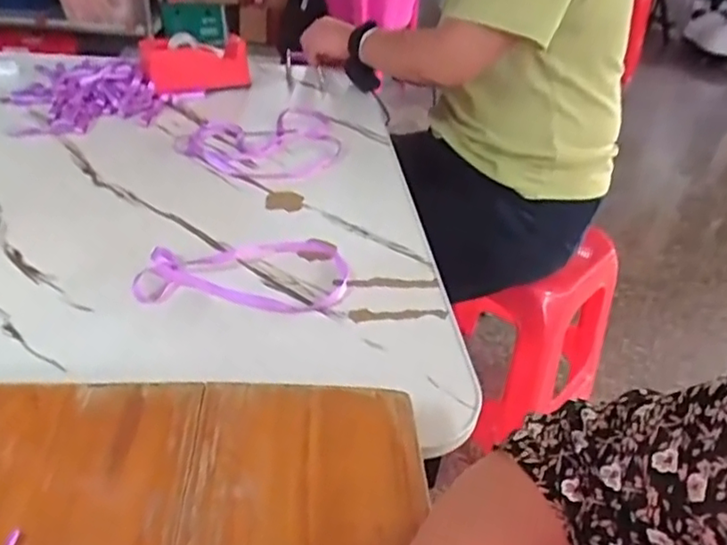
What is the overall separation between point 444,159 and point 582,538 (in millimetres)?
803

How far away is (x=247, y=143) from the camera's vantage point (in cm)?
84.9

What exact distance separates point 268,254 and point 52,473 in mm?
315

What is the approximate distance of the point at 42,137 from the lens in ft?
2.698

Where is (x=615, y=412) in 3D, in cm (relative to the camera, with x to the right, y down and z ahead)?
(12.6, 7.0, 32.2)

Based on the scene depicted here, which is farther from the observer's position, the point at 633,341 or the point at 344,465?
the point at 633,341

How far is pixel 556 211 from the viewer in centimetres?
99.9

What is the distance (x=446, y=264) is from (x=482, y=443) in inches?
15.65

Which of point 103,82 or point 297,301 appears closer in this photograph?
point 297,301

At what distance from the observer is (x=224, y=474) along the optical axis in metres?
0.382

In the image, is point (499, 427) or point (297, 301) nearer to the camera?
point (297, 301)

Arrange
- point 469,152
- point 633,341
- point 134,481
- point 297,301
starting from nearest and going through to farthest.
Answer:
1. point 134,481
2. point 297,301
3. point 469,152
4. point 633,341

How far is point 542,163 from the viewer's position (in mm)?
953

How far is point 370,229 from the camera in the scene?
69.6cm

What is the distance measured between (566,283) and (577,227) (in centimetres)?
12.1

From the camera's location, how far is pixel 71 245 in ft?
2.048

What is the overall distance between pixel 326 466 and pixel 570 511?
0.148m

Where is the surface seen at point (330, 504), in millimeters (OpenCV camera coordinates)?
(-19, 135, 373)

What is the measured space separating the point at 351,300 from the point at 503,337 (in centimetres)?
115.4

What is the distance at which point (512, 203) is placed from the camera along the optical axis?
0.985 meters

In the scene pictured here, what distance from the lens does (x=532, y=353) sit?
3.919ft

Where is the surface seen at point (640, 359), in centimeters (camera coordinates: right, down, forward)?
(70.8, 22.2, 164.2)

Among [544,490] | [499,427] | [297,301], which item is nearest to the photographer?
[544,490]
